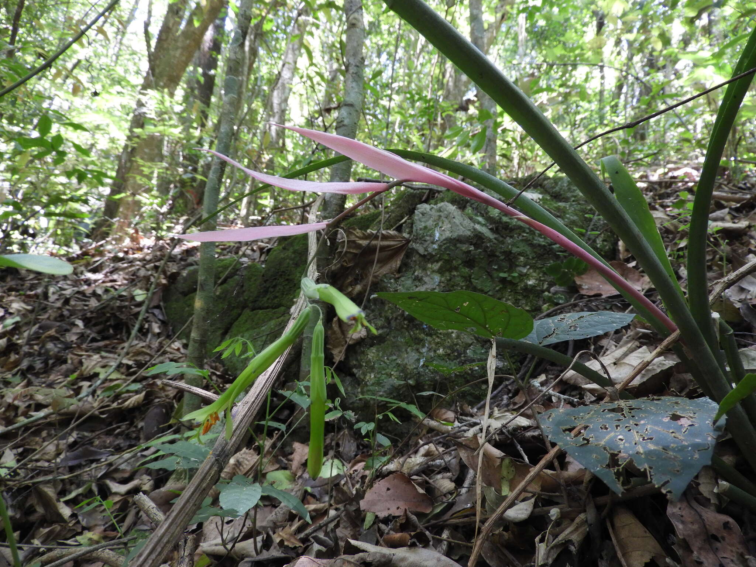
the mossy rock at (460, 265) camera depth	58.5 cm
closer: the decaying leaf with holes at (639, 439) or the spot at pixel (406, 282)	the decaying leaf with holes at (639, 439)
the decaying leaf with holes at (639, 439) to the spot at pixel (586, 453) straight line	2.5 cm
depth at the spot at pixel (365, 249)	60.7 cm
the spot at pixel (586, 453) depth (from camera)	20.1 cm
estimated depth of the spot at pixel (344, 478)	43.5 cm
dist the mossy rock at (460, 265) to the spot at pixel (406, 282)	7.2 cm
